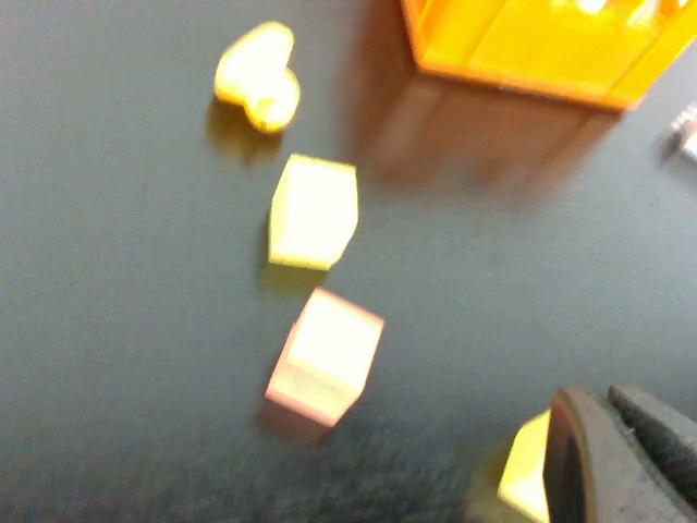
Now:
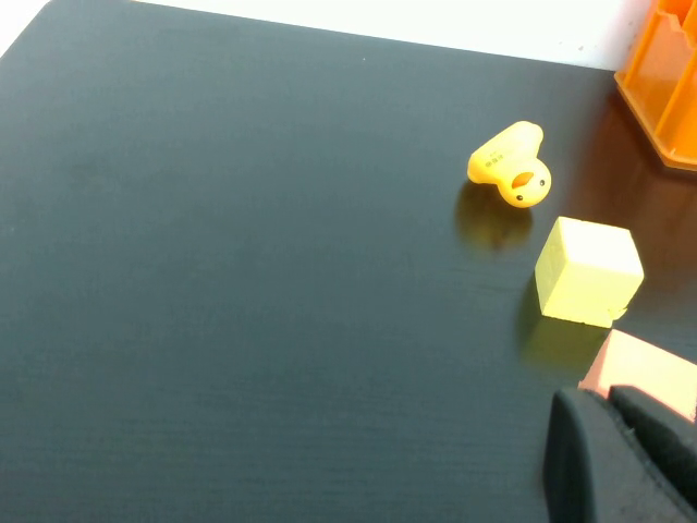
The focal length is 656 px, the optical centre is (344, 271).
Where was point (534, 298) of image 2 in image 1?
[267, 238]
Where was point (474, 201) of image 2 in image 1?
[223, 115]
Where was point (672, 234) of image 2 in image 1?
[411, 150]
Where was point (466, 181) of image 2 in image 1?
[214, 95]
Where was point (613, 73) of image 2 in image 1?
out of view
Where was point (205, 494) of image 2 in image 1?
out of view
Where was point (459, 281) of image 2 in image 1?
[195, 221]
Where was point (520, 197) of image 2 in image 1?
[263, 123]
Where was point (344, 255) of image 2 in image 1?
[70, 198]
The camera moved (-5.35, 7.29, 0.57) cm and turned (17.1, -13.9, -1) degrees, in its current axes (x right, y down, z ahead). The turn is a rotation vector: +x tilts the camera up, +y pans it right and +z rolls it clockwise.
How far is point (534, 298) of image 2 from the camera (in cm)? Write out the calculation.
In image 1: (267, 238)
Lens distortion: small
Without the rotation = (267, 238) rotated by (-17.1, 13.9, 1) degrees = (427, 438)
Parallax in y = 438 - 298 = 140 px
Pixels from centre = 438 - 271 = 167 px
Depth = (focal length × move down - pixels from centre × move ahead) / parallax = (656 × 7.29 - 167 × 0.57) / 140 = (4782.24 - 95.19) / 140 = 4687.05 / 140 = 33.5 cm
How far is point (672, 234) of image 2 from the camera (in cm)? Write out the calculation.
In image 1: (411, 150)
Lens distortion: small
Without the rotation = (411, 150) rotated by (-17.1, 13.9, 1) degrees = (579, 350)
Parallax in y = 350 - 234 = 116 px
Pixels from centre = 350 - 271 = 79 px
Depth = (focal length × move down - pixels from centre × move ahead) / parallax = (656 × 7.29 - 79 × 0.57) / 116 = (4782.24 - 45.03) / 116 = 4737.21 / 116 = 40.8 cm
